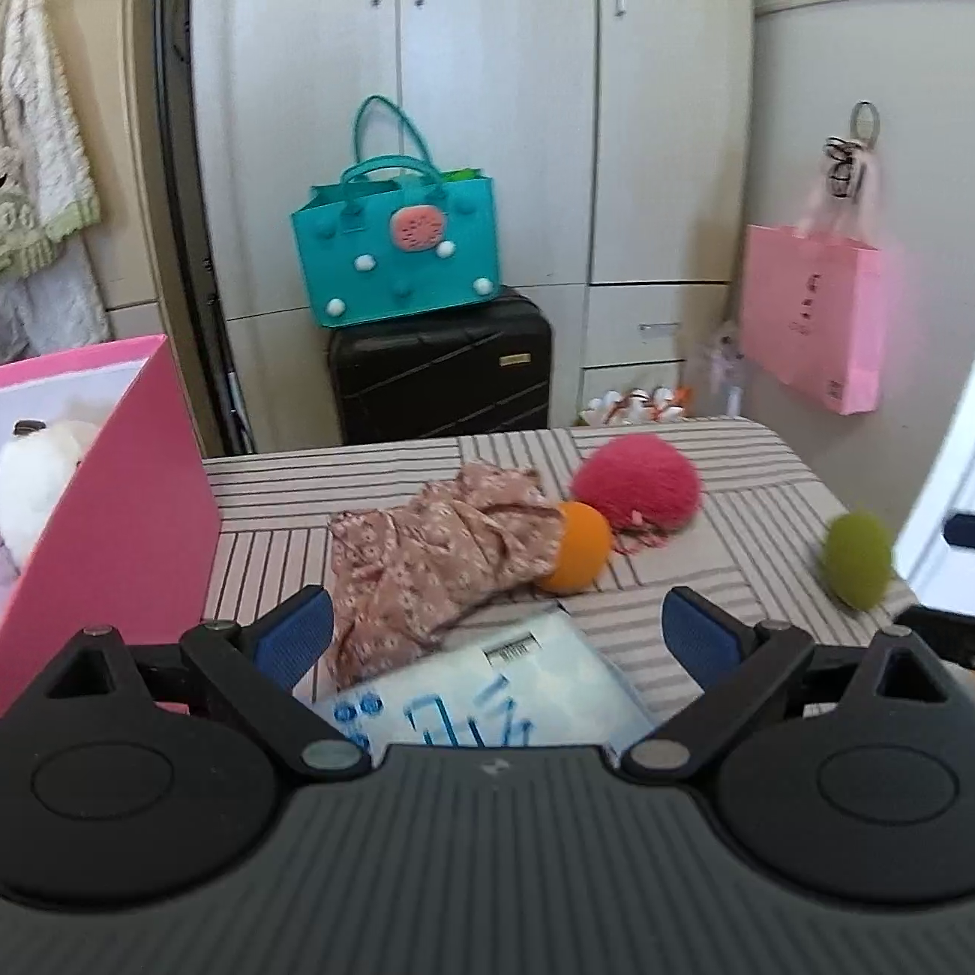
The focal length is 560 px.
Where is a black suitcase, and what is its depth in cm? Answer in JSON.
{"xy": [474, 367], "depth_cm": 86.3}
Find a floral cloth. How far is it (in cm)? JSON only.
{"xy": [412, 567], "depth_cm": 20.0}
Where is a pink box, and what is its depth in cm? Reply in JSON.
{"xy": [124, 553], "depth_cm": 16.1}
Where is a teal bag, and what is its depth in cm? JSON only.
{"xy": [412, 241], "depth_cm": 74.9}
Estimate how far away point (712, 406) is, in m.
1.158
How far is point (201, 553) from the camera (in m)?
0.243
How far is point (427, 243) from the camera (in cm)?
76.4
